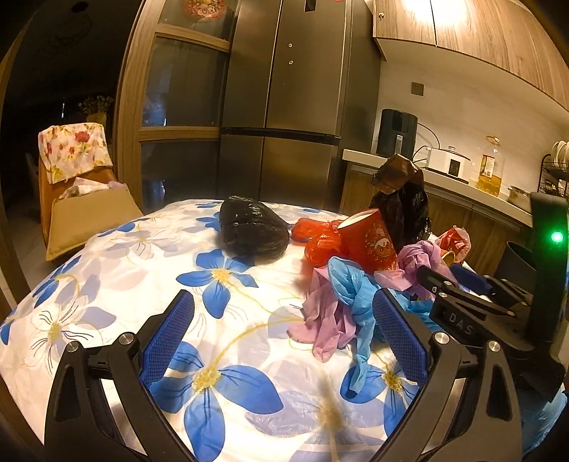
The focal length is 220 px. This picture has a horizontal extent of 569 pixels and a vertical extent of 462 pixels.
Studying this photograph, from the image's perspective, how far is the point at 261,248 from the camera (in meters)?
0.26

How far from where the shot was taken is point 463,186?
2.129 feet

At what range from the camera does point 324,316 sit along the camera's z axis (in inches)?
6.82

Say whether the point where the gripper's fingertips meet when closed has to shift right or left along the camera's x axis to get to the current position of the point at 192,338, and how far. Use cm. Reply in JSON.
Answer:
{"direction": "left", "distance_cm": 7.0}

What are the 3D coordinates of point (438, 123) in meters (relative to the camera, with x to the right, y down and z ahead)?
(0.989, -0.692, 1.009)

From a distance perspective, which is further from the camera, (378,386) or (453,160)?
(453,160)

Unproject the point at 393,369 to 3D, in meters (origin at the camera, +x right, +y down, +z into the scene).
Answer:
(0.098, 0.121, 0.149)

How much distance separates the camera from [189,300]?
10.4 centimetres

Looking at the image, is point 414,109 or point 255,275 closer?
point 255,275

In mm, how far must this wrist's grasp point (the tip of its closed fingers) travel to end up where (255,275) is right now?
114

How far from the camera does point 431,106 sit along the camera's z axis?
3.271ft

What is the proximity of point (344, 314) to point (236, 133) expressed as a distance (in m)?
1.15

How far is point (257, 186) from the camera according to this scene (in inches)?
43.18

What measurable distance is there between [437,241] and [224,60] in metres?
1.46

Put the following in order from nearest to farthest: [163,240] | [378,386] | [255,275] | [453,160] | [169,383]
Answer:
[169,383]
[378,386]
[255,275]
[163,240]
[453,160]

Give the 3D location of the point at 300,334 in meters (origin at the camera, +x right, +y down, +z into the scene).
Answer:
(0.015, 0.087, 0.173)

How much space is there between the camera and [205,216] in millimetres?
392

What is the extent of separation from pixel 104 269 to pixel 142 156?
96.9 cm

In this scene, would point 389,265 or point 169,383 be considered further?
point 389,265

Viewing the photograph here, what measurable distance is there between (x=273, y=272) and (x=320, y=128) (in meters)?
0.76

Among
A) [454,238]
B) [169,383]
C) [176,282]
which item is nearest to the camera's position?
[169,383]

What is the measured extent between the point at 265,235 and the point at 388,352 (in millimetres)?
184

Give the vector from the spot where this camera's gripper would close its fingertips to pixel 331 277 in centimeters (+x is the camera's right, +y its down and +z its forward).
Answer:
(4.0, 0.2, 4.5)

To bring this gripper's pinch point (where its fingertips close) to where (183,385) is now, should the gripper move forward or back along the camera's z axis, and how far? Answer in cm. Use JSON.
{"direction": "back", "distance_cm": 2.4}

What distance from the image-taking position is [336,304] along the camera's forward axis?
0.17m

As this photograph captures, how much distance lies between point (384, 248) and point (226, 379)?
0.19 m

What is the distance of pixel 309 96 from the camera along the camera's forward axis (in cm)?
80.3
